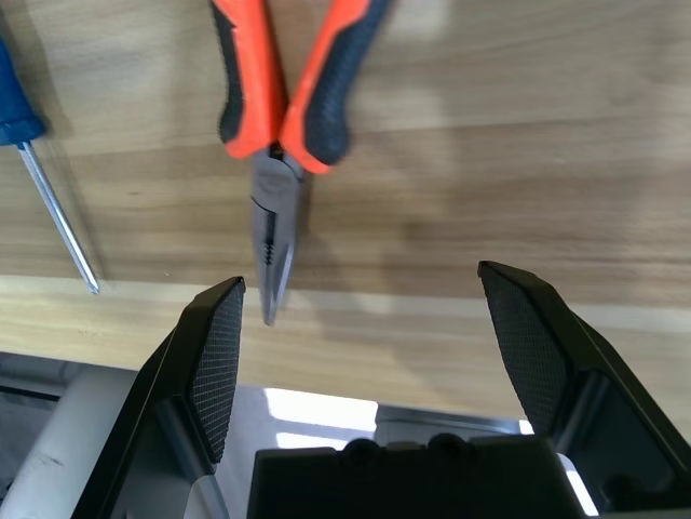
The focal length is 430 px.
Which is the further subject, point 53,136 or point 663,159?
point 53,136

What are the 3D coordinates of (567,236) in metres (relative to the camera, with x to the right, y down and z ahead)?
(0.078, -0.008, 0.145)

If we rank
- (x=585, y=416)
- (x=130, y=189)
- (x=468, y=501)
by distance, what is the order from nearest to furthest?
(x=468, y=501) → (x=585, y=416) → (x=130, y=189)

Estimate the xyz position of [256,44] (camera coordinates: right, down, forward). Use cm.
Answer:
(-2.7, -6.9, 13.6)

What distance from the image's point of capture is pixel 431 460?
2.67 inches

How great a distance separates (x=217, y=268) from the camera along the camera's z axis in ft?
0.63

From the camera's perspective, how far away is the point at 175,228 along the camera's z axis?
0.19 metres

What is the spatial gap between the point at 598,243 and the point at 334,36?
4.35 inches

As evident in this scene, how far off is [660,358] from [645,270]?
0.119 ft

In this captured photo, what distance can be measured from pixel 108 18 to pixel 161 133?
4.4 centimetres

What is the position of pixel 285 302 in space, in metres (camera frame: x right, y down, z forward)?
(-0.025, 0.020, 0.197)

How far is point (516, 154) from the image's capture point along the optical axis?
0.14 m

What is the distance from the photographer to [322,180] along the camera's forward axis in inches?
6.51

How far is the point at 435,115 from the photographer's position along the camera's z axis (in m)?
0.14

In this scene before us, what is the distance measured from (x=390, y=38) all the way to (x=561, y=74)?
0.05 meters

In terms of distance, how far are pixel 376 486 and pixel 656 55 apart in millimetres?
135

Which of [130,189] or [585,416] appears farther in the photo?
[130,189]

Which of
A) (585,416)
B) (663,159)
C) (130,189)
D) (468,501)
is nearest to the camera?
(468,501)

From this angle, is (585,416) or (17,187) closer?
(585,416)

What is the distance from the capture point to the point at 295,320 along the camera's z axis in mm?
198

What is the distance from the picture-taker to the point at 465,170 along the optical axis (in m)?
0.15

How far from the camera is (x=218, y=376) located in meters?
0.10
